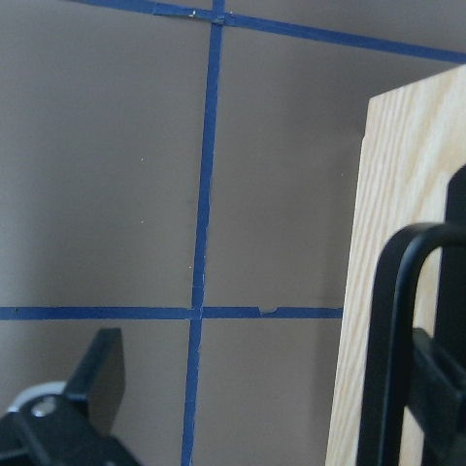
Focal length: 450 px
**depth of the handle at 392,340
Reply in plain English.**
In camera coordinates, the handle at 392,340 has a depth of 0.135 meters.

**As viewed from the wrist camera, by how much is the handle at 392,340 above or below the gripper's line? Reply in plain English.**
The up/down offset of the handle at 392,340 from the tool axis, in the end effector's frame, is 0.011 meters up.

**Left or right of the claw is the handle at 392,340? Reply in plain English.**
Relative to the end effector, the handle at 392,340 falls on the right.

